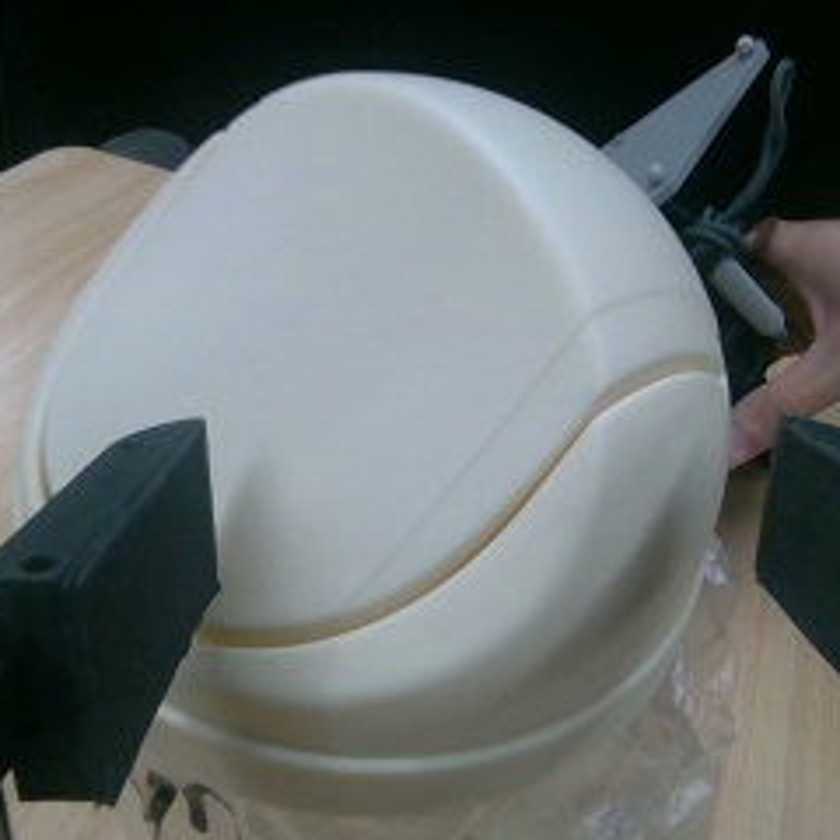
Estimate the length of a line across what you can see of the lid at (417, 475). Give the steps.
Real span ≈ 12.0 cm
Endpoints: (200, 151), (588, 729)
Apparent span = sqrt((588 - 200)^2 + (729 - 151)^2) = 696 px
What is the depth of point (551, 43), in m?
0.89
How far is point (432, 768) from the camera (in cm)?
10.5
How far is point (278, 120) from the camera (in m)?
0.13
